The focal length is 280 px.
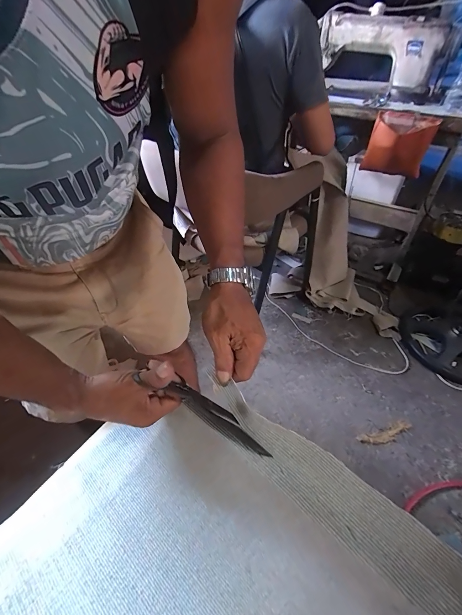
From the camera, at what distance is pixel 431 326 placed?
1.283 meters

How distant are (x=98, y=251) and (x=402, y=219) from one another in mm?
1744

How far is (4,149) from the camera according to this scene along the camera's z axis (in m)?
0.192

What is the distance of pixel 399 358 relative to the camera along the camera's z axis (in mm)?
1180

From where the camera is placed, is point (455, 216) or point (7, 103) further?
point (455, 216)

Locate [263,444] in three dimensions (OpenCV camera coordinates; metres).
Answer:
(0.037, 0.158, 0.327)

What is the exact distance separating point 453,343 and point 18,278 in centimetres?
146.9

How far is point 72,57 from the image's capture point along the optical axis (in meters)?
0.179

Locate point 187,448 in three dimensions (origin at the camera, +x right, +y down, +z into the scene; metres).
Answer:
(-0.058, 0.188, 0.380)

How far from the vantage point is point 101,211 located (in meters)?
0.352

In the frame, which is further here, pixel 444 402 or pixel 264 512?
pixel 444 402

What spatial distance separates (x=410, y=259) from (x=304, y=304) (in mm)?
684

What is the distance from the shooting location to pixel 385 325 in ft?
4.325

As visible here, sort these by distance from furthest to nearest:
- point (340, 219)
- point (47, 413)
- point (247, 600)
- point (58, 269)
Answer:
1. point (340, 219)
2. point (47, 413)
3. point (58, 269)
4. point (247, 600)

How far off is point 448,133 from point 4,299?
1383mm

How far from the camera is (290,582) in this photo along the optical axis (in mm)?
290

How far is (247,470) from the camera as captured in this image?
320mm

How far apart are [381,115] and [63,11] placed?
1.242 m

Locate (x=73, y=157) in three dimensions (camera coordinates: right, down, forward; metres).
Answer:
(-0.128, -0.122, 0.231)

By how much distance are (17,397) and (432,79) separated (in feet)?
5.339

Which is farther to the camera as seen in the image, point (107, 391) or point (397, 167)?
point (397, 167)

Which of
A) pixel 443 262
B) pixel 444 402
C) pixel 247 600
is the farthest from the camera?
pixel 443 262

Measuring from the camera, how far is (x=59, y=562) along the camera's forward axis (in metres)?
0.346
